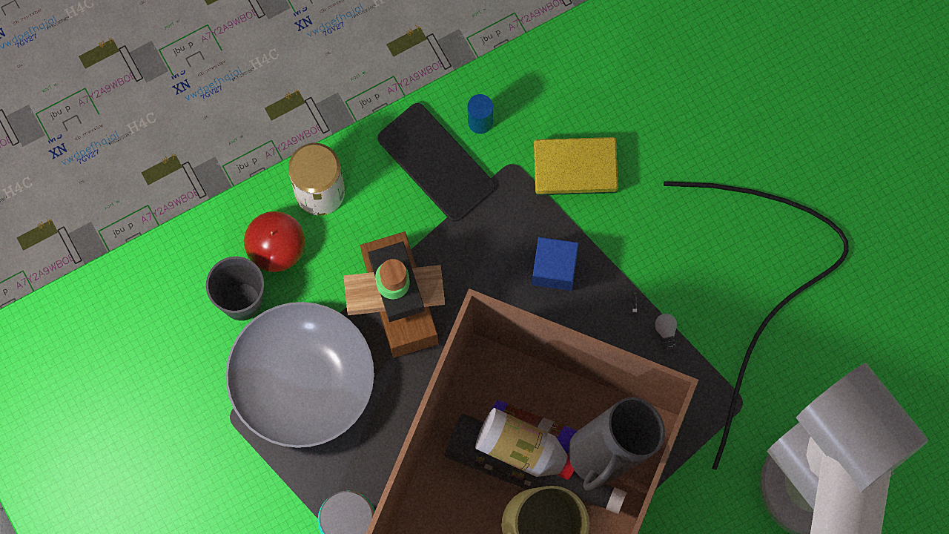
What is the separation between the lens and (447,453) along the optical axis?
3.41 metres

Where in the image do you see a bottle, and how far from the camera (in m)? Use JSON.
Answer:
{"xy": [523, 446], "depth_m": 3.279}

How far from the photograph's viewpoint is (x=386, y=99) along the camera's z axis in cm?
435.6

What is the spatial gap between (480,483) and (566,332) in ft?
0.93

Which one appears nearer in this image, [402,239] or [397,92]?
[402,239]

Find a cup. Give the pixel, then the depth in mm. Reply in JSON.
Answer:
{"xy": [236, 287], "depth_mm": 3511}

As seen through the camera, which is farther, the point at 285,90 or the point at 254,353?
the point at 285,90

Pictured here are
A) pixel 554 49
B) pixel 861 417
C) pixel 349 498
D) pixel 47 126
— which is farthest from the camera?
pixel 47 126

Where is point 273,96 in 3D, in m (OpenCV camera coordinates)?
(-0.324, -0.276, 4.358)

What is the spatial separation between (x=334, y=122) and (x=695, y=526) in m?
1.19

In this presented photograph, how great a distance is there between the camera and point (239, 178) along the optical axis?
432.6cm

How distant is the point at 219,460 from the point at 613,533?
513mm

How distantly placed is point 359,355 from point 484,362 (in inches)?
6.37

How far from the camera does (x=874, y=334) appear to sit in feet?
11.46

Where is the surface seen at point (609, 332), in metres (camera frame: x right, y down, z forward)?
(0.174, 0.085, 3.496)

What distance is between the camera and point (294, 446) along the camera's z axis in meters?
3.41

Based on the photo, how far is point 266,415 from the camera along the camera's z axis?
136.23 inches

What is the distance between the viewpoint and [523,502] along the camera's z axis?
3.19 metres

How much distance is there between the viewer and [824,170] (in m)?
3.55
